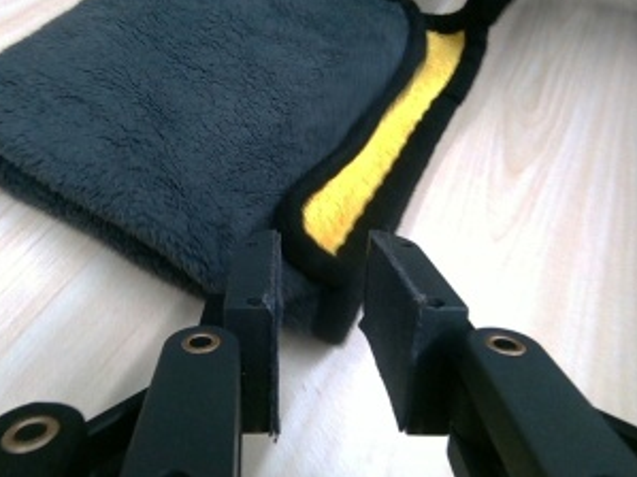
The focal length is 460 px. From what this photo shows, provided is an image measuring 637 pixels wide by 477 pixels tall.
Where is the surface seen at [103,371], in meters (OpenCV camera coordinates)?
(-0.062, 0.038, 0.129)

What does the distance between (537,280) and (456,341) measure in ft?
0.425

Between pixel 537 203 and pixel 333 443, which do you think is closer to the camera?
pixel 333 443

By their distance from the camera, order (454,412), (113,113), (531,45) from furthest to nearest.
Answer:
(531,45)
(113,113)
(454,412)

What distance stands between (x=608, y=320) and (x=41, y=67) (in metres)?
0.236

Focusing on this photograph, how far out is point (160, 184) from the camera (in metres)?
0.154

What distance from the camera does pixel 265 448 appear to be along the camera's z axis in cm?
13.0

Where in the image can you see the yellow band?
(386, 143)

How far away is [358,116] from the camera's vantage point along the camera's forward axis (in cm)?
20.2

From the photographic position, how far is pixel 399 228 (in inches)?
7.28

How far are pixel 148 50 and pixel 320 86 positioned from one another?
2.90 inches

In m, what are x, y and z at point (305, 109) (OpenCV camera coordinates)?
(-0.006, -0.054, 0.193)

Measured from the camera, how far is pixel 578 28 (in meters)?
0.312

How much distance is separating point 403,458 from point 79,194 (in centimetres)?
12.8

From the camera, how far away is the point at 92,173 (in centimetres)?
14.7

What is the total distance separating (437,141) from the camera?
0.210 meters

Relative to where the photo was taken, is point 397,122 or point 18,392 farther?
point 397,122

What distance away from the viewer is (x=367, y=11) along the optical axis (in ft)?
0.767
